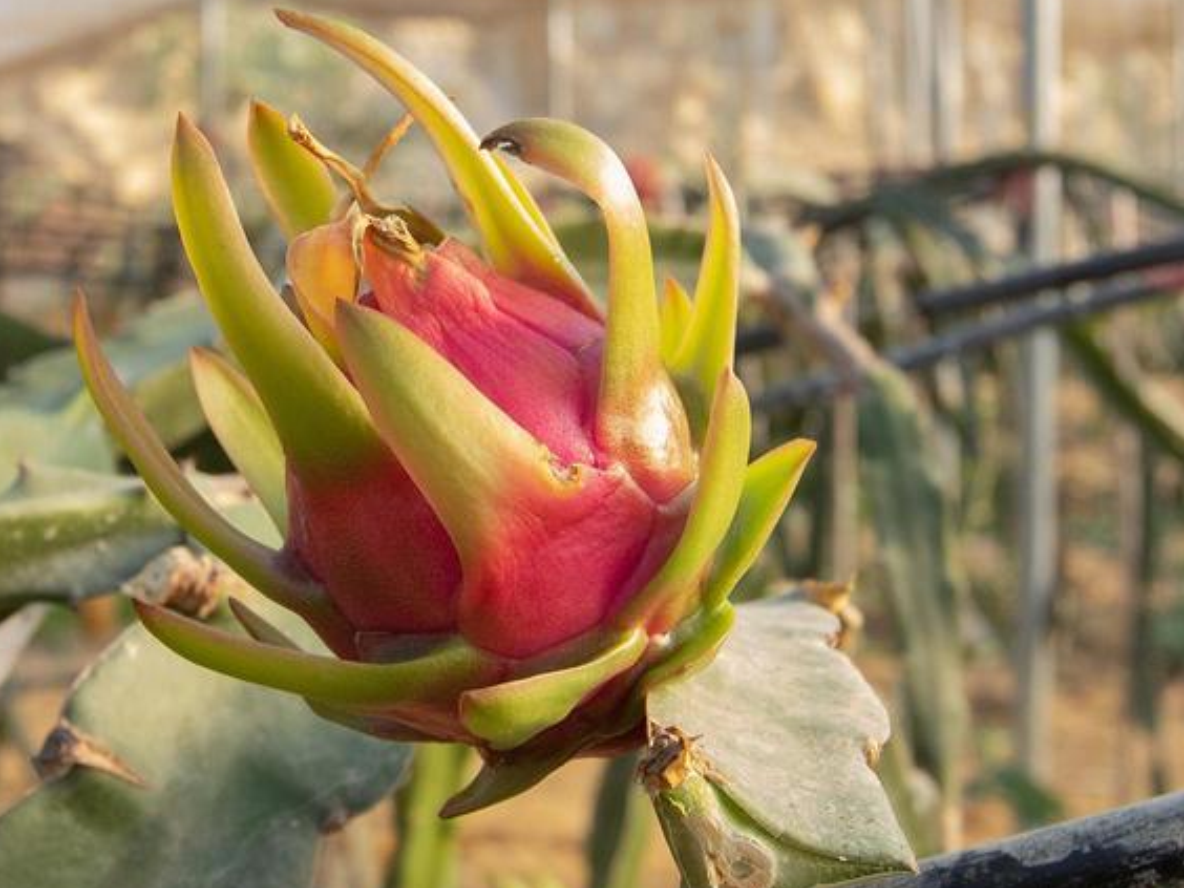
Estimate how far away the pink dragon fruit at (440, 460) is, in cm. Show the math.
Edge pixels: (72, 303), (718, 646)
True span ≈ 11.5 cm
Span in the image = √((718 - 72)² + (646 - 303)²) = 731 px
Focal length ≈ 1750 px
Depth = focal length × true span / span in the image = 1750 × 11.5 / 731 = 27.5 cm
